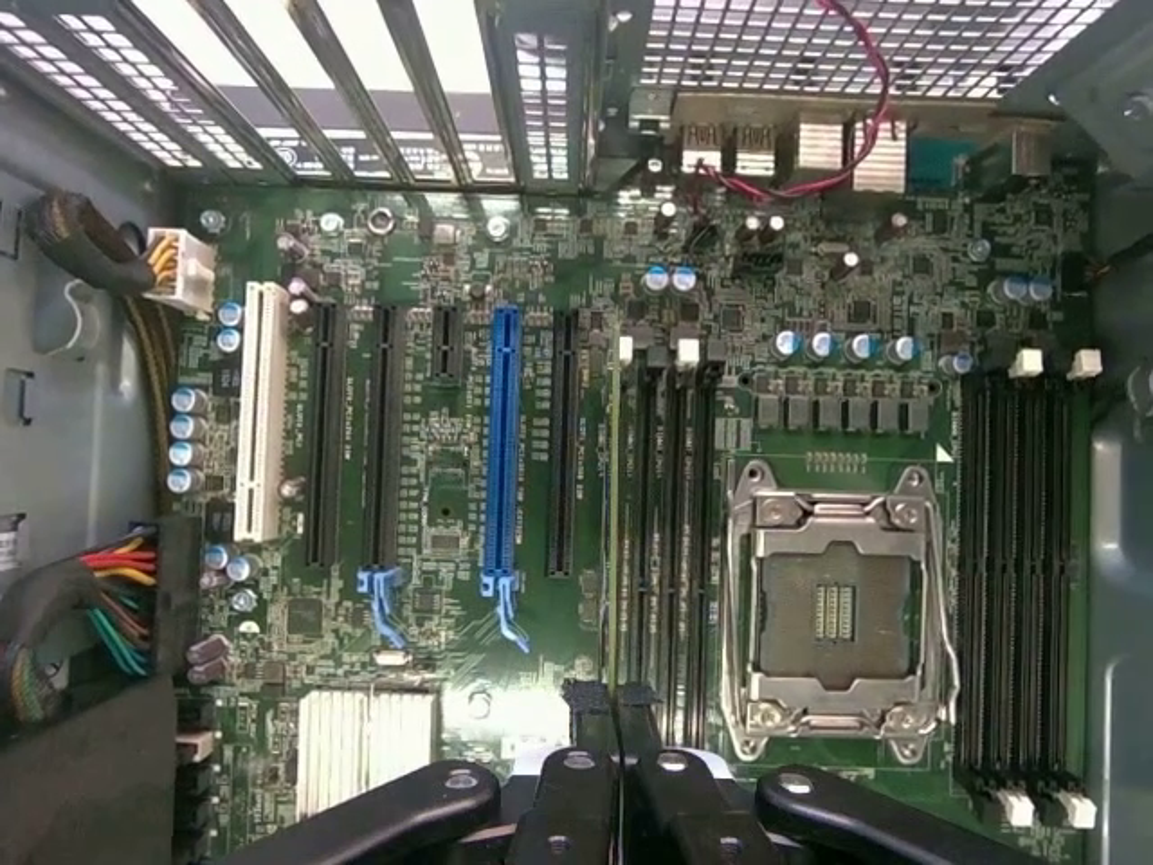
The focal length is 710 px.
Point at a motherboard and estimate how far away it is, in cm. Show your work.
Pixel: (698, 446)
Edge pixels: (179, 508), (1087, 512)
Apparent span = √((1087 - 179)² + (512 - 508)²) = 908 px
Real span ≈ 31.8 cm
Depth = focal length × real span / apparent span = 710 × 31.8 / 908 = 24.9 cm
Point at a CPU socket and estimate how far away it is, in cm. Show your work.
Pixel: (835, 617)
Edge pixels: (837, 734), (842, 493)
Apparent span = √((842 - 837)² + (734 - 493)²) = 241 px
Real span ≈ 8.2 cm
Depth = focal length × real span / apparent span = 710 × 8.2 / 241 = 24.2 cm
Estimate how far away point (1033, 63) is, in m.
0.196
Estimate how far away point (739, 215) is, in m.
0.250
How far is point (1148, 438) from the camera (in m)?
0.230
